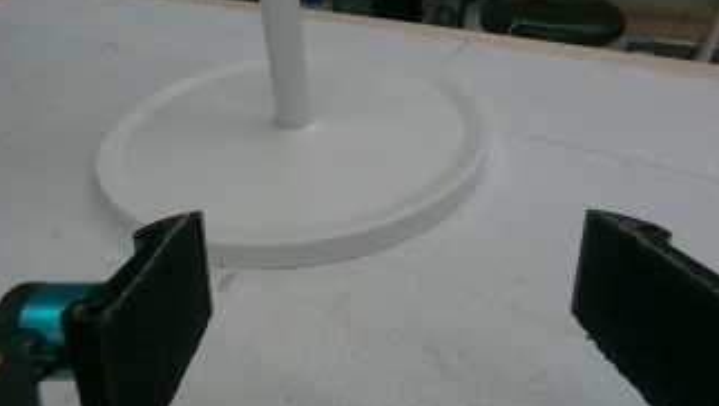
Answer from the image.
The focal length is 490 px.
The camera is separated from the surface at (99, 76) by 36 centimeters.
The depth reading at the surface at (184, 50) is 40 centimeters.
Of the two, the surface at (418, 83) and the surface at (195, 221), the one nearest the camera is the surface at (195, 221).
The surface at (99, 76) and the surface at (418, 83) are 24 centimeters apart.
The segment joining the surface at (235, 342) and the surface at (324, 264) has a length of 5 centimeters.
